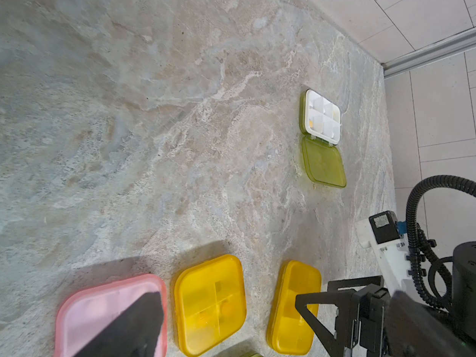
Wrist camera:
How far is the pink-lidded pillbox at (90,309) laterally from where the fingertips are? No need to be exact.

left 129 mm

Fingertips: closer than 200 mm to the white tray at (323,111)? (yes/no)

no

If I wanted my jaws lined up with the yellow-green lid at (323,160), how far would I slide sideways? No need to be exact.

right 80 mm

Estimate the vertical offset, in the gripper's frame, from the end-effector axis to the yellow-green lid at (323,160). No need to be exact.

down 104 mm

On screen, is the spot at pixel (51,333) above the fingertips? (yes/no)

no

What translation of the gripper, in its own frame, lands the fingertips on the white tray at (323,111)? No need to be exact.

right 82 mm / down 40 mm / forward 339 mm

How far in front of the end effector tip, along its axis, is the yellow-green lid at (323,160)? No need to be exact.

300 mm

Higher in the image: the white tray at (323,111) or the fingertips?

the white tray at (323,111)

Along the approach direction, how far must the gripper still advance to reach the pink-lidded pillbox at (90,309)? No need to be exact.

53 mm

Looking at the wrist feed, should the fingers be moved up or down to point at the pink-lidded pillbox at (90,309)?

down

